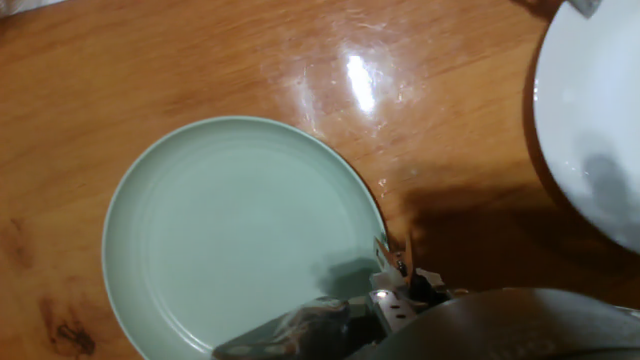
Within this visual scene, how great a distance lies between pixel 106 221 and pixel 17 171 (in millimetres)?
103

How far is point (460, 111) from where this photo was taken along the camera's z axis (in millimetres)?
306

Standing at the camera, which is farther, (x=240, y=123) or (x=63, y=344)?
(x=63, y=344)

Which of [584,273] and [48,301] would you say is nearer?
[584,273]

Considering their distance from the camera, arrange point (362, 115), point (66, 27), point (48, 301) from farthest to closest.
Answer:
point (48, 301)
point (66, 27)
point (362, 115)

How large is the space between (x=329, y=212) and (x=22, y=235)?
0.805 ft

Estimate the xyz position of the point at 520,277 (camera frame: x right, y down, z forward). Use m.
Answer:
(0.132, 0.064, 0.310)

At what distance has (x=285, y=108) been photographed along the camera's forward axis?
1.055 ft

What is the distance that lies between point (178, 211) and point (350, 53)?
6.61 inches

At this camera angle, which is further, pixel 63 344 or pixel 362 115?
pixel 63 344

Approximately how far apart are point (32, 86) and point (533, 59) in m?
0.362

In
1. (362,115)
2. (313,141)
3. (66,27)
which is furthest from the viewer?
(66,27)

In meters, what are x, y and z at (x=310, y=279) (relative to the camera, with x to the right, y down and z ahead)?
(-0.012, 0.069, 0.326)

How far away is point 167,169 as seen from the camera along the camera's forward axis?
1.060ft

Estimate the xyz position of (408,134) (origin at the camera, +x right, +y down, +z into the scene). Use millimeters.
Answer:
(56, -33, 312)

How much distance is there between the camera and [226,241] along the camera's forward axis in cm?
33.2

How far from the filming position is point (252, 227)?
32.8 centimetres

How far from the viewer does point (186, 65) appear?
32.8 centimetres

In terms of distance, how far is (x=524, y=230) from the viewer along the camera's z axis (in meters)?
0.307

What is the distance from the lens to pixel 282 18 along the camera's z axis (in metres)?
0.316

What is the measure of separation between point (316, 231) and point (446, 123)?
117mm

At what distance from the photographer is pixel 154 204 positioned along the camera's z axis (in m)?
0.330

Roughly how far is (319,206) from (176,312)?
13.4 centimetres
